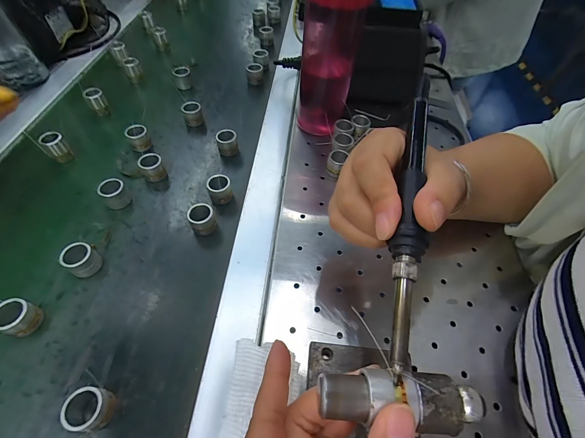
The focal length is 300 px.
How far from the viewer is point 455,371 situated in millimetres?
243

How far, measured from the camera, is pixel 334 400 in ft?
0.458

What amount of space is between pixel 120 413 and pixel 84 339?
6.8 centimetres

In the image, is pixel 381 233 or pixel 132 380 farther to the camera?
pixel 132 380

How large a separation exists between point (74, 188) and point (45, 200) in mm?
29

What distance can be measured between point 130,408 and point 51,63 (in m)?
0.542

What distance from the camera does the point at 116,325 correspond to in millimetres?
246

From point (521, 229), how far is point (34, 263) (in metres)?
0.435

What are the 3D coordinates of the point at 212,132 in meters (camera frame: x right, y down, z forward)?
(-0.106, -0.115, 0.395)

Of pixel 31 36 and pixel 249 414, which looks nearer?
pixel 249 414

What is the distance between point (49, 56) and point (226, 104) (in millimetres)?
314

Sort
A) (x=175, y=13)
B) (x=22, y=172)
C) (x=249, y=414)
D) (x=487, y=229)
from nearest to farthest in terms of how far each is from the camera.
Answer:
1. (x=249, y=414)
2. (x=487, y=229)
3. (x=22, y=172)
4. (x=175, y=13)

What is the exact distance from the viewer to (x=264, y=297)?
0.261 meters

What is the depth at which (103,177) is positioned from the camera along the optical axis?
34.1 centimetres

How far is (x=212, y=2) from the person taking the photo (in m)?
0.737

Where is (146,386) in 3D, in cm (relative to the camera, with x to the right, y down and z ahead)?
(-11.0, 12.7, 22.4)

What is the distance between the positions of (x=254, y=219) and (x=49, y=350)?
0.199 m

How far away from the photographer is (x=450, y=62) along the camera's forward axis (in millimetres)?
795

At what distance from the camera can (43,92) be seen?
462mm

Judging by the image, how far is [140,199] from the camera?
1.065 feet

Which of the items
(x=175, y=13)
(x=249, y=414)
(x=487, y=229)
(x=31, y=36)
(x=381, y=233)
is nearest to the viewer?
(x=381, y=233)

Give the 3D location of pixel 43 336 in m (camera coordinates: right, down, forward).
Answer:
(-0.203, 0.096, 0.241)

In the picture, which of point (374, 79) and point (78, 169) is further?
point (374, 79)
